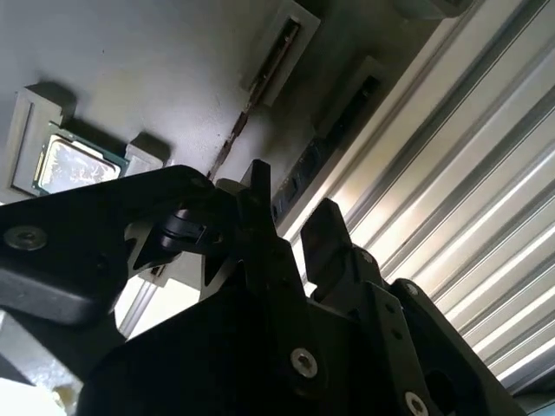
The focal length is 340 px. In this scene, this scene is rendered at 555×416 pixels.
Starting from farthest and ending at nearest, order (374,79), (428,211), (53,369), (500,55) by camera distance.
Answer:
(428,211) → (500,55) → (374,79) → (53,369)

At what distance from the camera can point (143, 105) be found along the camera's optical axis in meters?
0.15

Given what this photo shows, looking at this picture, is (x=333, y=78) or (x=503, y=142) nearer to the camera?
(x=333, y=78)

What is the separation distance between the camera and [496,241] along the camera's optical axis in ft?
0.65

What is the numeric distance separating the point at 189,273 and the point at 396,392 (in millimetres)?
154

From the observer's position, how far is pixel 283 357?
0.202 feet

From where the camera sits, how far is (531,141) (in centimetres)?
17.0

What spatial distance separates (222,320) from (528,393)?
0.30 meters

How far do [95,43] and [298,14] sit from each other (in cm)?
8.7

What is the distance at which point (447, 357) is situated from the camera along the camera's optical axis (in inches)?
3.50

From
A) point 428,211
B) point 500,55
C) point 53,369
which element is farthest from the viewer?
point 428,211

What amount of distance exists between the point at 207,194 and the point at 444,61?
12.3 cm

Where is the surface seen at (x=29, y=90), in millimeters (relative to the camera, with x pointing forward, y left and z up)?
(143, 104, 49)

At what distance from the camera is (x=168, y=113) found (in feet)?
0.51

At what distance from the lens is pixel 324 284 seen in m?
0.12

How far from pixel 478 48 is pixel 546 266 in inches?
5.61

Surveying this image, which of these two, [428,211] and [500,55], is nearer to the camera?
[500,55]

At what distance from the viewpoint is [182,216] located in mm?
99

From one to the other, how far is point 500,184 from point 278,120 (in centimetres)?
12.4

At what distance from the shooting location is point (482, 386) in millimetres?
79

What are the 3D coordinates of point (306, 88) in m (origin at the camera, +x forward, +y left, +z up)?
(0.151, -0.013, 0.053)

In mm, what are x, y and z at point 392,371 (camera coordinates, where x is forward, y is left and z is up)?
(68, -23, -33)

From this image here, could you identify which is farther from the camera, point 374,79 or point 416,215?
point 416,215
